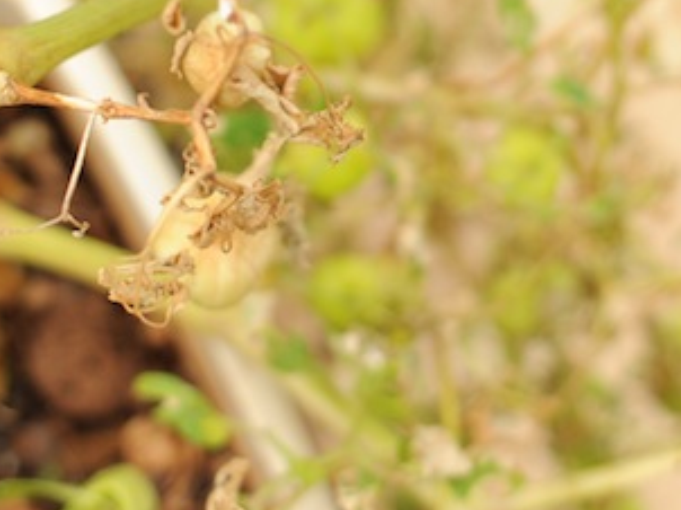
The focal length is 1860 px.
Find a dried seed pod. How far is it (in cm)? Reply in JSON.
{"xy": [215, 247], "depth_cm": 24.2}
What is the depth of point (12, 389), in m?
0.333
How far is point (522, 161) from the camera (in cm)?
32.4
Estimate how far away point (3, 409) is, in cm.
33.0
